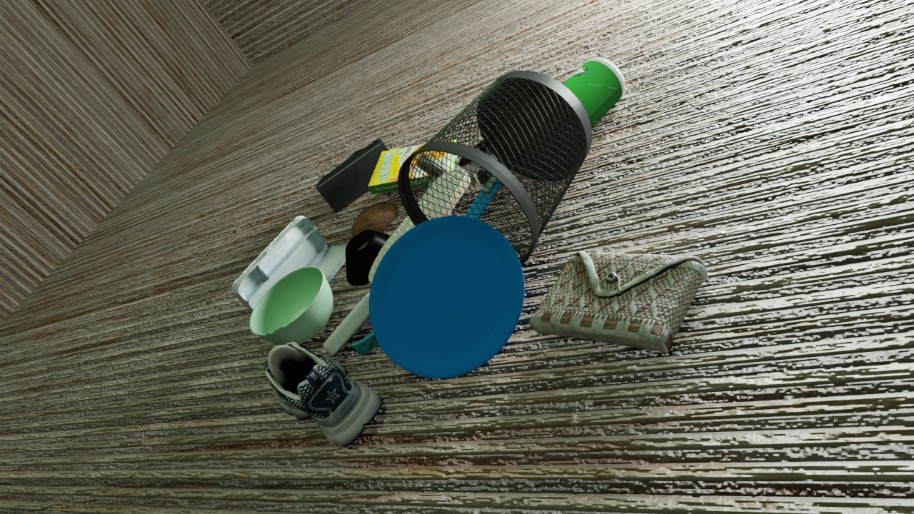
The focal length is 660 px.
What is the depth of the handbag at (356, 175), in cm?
151.0
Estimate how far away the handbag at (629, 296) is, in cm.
76.6
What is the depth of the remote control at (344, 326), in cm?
101.0
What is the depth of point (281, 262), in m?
1.173
